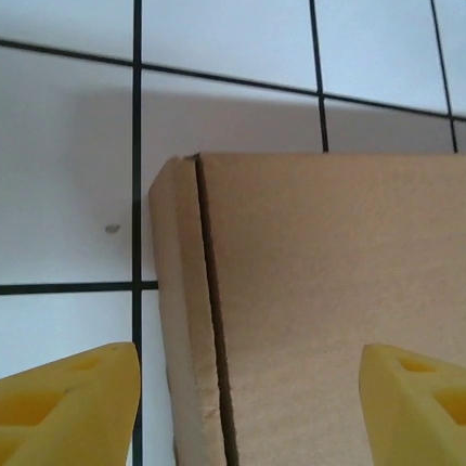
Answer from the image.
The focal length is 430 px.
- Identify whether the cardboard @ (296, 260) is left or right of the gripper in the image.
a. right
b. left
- a
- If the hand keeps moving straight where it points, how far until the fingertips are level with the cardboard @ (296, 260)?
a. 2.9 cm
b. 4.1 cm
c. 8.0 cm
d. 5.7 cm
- d
